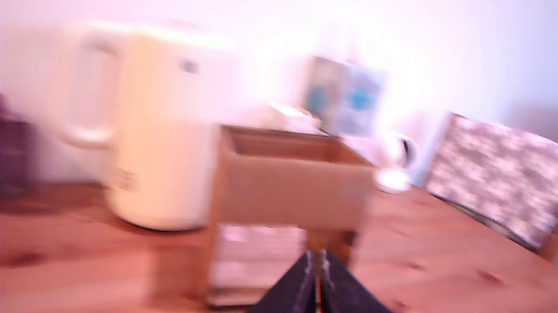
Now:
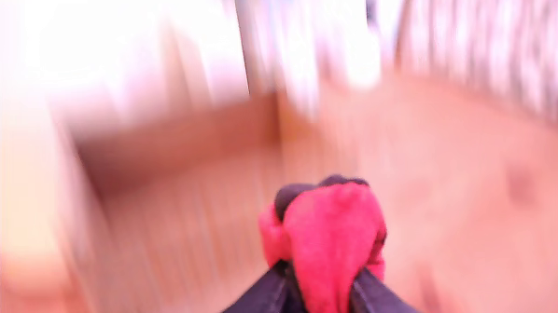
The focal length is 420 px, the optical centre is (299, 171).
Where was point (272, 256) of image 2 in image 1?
moved
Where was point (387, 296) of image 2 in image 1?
on the gripper
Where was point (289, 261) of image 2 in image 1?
on the gripper
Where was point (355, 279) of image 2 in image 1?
on the gripper
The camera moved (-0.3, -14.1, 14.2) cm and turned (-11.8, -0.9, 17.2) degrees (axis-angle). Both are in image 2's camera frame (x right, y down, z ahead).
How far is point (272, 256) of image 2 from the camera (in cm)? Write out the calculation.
In image 1: it moved, so can't triangulate
Depth ≈ 12.5 cm
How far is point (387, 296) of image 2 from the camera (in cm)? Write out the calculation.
In image 1: it moves with the camera, so can't triangulate
Depth ≈ 9.6 cm
